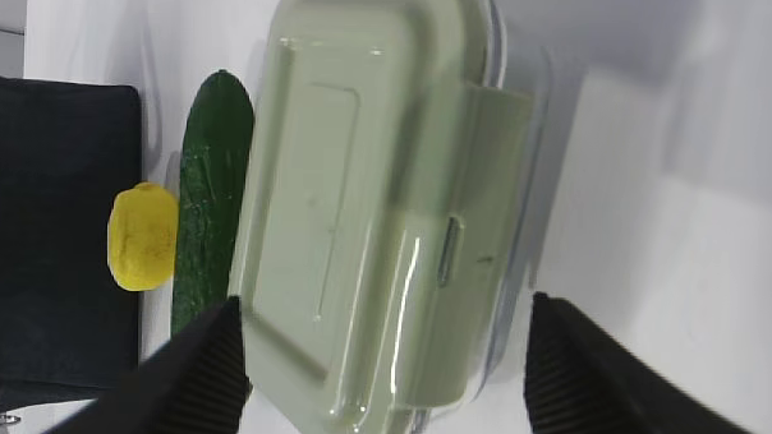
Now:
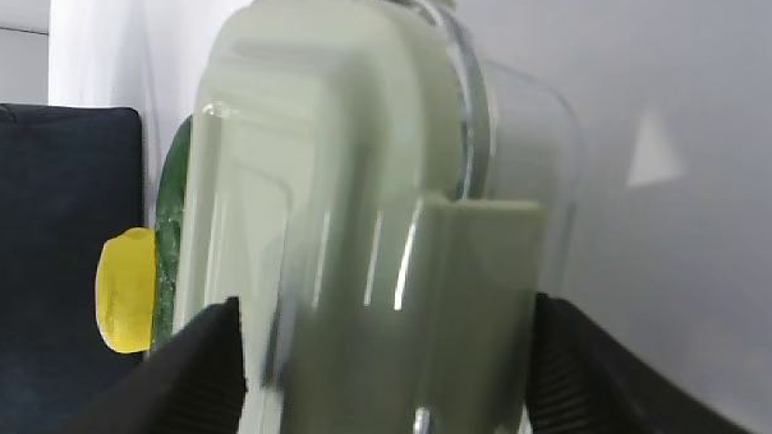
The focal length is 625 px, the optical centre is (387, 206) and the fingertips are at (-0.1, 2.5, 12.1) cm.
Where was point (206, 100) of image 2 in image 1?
[279, 36]
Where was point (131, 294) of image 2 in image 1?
[142, 236]
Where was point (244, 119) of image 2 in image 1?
[315, 48]
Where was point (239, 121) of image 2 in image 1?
[310, 50]
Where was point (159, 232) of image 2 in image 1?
[183, 170]
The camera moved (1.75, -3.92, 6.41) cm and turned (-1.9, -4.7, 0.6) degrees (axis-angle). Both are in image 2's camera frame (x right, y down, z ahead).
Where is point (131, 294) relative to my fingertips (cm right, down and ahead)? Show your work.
Match in image 1: (142, 236)
Lens distortion: small
With the camera's turn undone = (142, 236) rotated by (1.9, 4.7, -0.6) degrees = (200, 217)
Disparity in y = 217 - 294 = -77 px
Pixels from centre = 217 - 206 = 11 px
Depth = (focal length × move down - pixels from centre × move ahead) / disparity = (625 × (-3.92) - 11 × 6.41) / (-77) = (-2450 - 70.51) / (-77) = -2520.51 / (-77) = 32.7 cm
Right of the camera = (x - centre x) × depth / focal length = (131 - 387) × 32.7 / 625 = -13.4 cm
Down from the camera = (y - centre y) × depth / focal length = (294 - 206) × 32.7 / 625 = 4.6 cm
Offset = (right, down, depth) - fingertips = (-13.4, 4.6, 32.7) - (-0.1, 2.5, 12.1) = (-13.3, 2.1, 20.6) cm
Between the fingers? no
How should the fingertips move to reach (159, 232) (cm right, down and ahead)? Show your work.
Match in image 1: (183, 170)
Lens distortion: small
With the camera's turn undone = (183, 170) rotated by (1.9, 4.7, -0.6) degrees = (238, 152)
Disparity in y = 152 - 232 = -80 px
Pixels from centre = 152 - 206 = -54 px
Depth = (focal length × move down - pixels from centre × move ahead) / disparity = (625 × (-3.92) - (-54) × 6.41) / (-80) = (-2450 - (-346.14)) / (-80) = -2103.86 / (-80) = 26.3 cm
Right of the camera = (x - centre x) × depth / focal length = (159 - 387) × 26.3 / 625 = -9.6 cm
Down from the camera = (y - centre y) × depth / focal length = (232 - 206) × 26.3 / 625 = 1.1 cm
Offset = (right, down, depth) - fingertips = (-9.6, 1.1, 26.3) - (-0.1, 2.5, 12.1) = (-9.5, -1.4, 14.2) cm
Between the fingers? no
